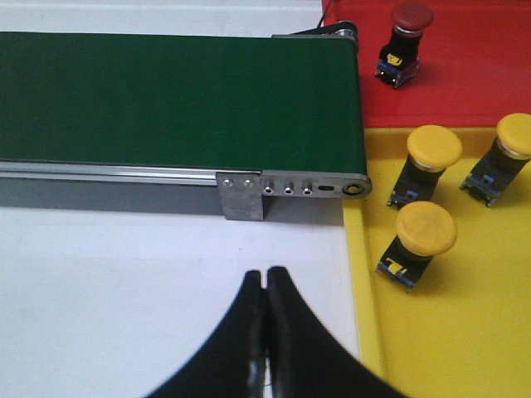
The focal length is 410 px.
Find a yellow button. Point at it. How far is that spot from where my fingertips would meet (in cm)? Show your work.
Where the fingertips would meet: pixel (273, 301), depth ≈ 11.7 cm
Yellow button: pixel (426, 228), depth ≈ 26.1 cm
Ahead = object depth − fingertip depth = 26.1 − 11.7 = 14.4 cm
Right of the fingertips ≈ 10.1 cm
Down from the fingertips ≈ -0.7 cm
Total distance = √(ahead² + right² + down²) = √(14.4² + 10.1² + (-0.7)²) = 17.6 cm
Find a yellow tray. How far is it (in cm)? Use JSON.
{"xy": [452, 337], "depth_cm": 29.5}
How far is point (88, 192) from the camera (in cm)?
37.7
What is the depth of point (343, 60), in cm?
35.7
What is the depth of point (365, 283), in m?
0.291
